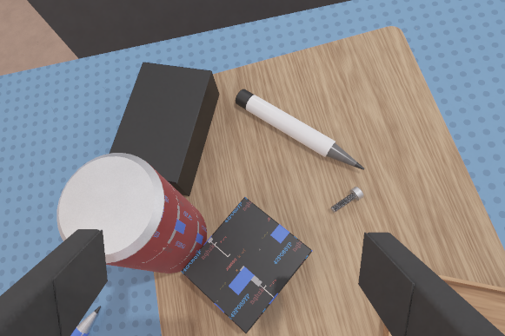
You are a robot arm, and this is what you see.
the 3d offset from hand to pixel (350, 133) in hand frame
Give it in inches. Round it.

4 inches to the right, 1 inch up, 7 inches forward

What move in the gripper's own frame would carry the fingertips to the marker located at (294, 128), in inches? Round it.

2 inches to the right, 1 inch up, 7 inches forward

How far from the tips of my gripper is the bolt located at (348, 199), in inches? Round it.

approx. 7 inches

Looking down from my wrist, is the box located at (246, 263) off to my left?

no

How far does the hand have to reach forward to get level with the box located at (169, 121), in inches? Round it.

approx. 7 inches

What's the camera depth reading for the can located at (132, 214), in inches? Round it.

approx. 7 inches

